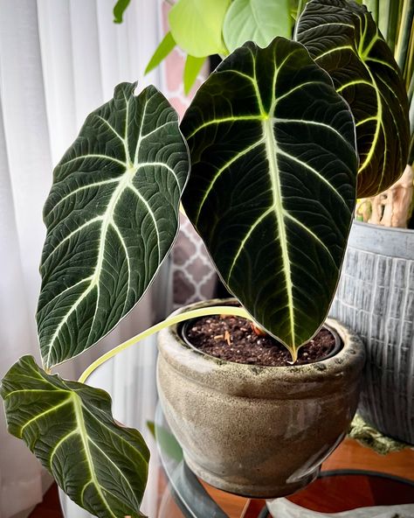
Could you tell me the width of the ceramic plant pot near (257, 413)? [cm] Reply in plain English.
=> Probably around 14.9 cm.
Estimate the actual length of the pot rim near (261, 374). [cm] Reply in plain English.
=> Somewhere around 14.9 cm.
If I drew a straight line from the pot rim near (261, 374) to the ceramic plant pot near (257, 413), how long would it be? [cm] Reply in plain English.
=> Straight line: 3.0 cm.
